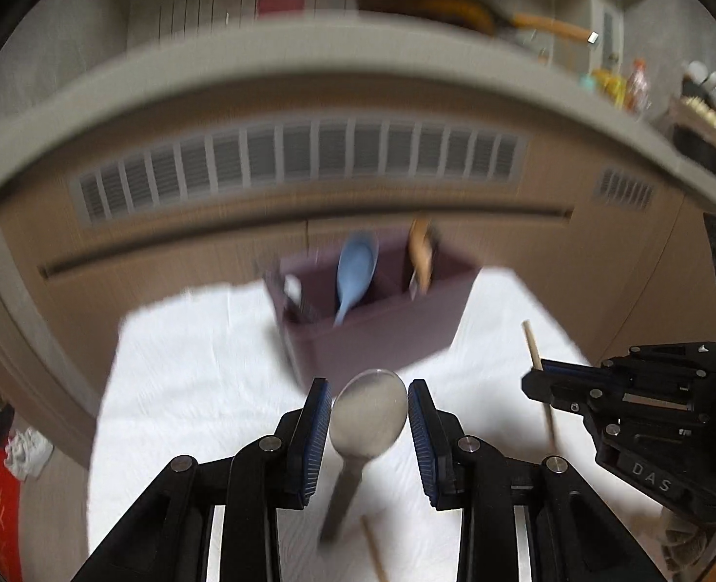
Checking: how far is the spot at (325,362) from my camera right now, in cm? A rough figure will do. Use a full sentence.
The spot at (325,362) appears at a camera distance of 24 cm.

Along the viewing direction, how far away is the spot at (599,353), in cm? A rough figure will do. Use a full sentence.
The spot at (599,353) sits 83 cm from the camera.

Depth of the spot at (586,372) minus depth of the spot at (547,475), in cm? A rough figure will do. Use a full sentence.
Relative to the spot at (547,475), the spot at (586,372) is further back by 8 cm.

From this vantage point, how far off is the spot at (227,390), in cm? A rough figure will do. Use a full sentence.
The spot at (227,390) lies at roughly 27 cm from the camera.

